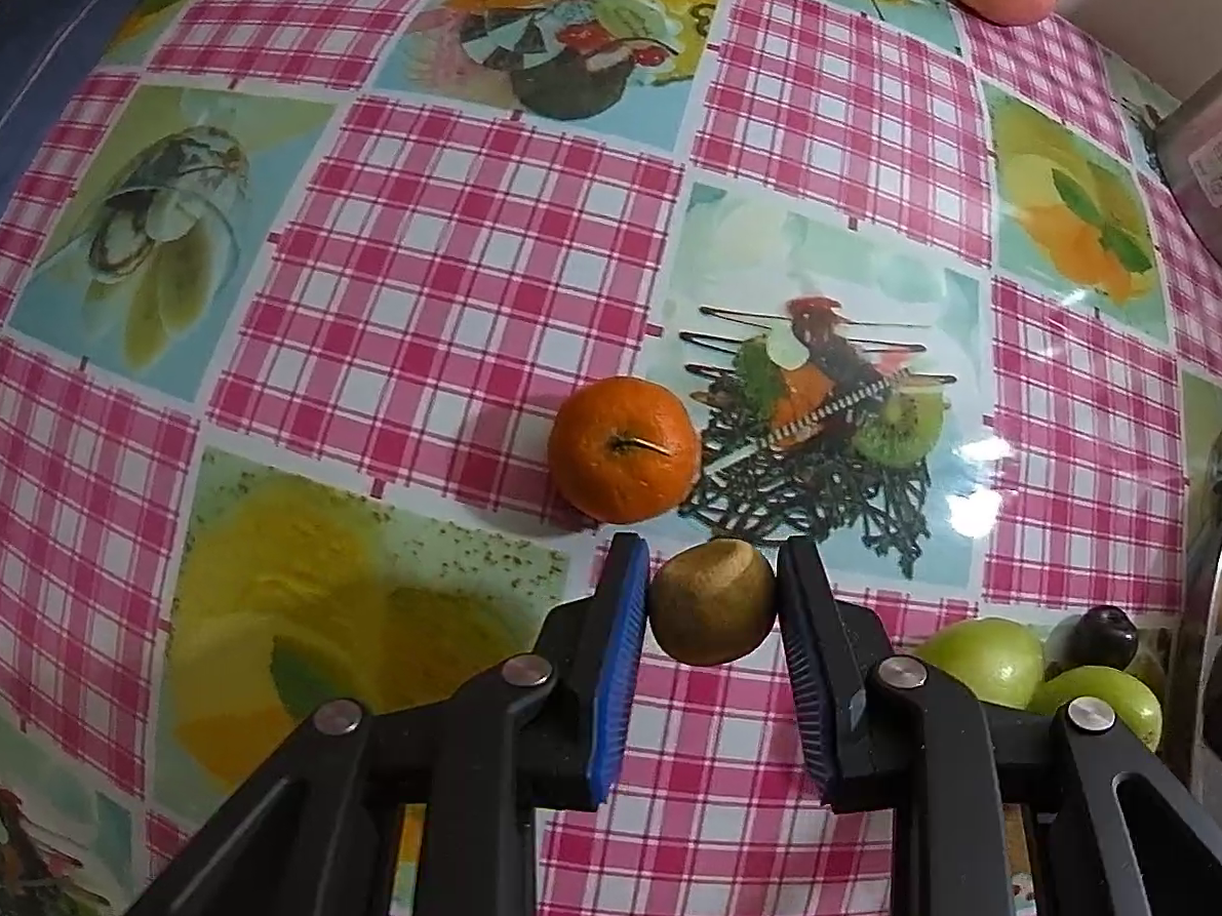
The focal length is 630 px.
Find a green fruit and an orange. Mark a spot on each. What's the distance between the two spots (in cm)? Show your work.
Green fruit: pixel (993, 656), depth: about 14.2 cm
Orange: pixel (623, 448), depth: about 14.1 cm
Difference across the image: about 11.0 cm
Depth difference = 14.2 - 14.1 = 0.1 cm
Distance = sqrt(difference across the image^2 + depth difference^2) = sqrt(11.0^2 + 0.1^2) = 11.0 cm
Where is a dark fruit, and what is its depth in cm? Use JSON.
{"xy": [1107, 638], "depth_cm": 16.6}
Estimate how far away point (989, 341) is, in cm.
21.2
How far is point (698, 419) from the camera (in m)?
0.178
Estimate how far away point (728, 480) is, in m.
0.174
